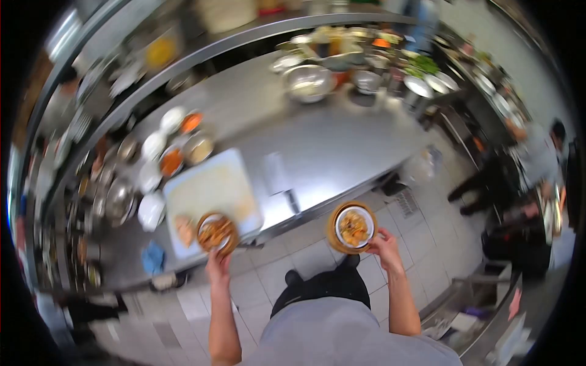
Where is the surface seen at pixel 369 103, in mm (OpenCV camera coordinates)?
(362, -394, 803)

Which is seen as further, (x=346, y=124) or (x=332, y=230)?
(x=346, y=124)

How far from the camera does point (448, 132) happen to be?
1302mm

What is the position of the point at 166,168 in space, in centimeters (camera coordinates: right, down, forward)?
(-55.3, -6.9, 66.7)

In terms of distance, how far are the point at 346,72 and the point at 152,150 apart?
1.006 metres

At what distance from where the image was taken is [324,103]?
82.1 centimetres

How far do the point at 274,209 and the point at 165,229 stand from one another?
46.3 centimetres

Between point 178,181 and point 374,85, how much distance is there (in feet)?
3.343

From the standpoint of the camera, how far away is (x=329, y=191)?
2.250 feet

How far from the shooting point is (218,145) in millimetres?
716

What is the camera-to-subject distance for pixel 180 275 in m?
1.022

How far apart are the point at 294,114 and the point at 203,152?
433mm

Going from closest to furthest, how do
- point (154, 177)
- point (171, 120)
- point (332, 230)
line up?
point (332, 230), point (154, 177), point (171, 120)

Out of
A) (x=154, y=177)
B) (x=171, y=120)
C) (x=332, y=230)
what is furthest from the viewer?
(x=171, y=120)

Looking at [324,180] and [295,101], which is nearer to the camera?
[324,180]

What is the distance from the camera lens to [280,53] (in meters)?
0.921

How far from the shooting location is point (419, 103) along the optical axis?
2.430 ft

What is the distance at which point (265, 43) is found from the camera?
1563 millimetres

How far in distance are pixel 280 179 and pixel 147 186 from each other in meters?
0.594

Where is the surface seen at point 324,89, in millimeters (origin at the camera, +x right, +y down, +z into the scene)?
(136, -437, 782)

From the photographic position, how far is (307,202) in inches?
25.91

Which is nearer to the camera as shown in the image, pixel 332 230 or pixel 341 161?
pixel 332 230

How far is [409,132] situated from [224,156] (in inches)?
33.66
